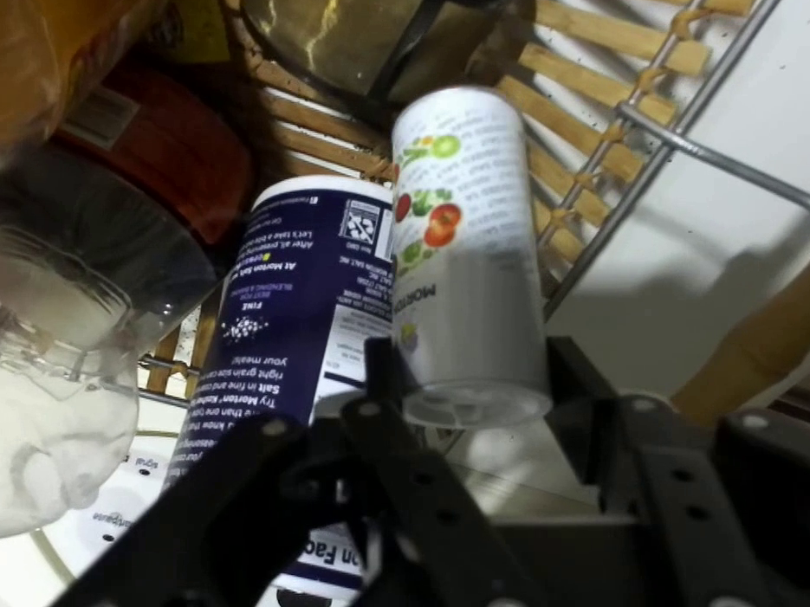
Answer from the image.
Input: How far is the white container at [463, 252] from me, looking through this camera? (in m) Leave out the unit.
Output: 0.160
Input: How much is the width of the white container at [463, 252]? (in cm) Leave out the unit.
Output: 3.7
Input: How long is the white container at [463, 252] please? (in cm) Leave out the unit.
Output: 9.6
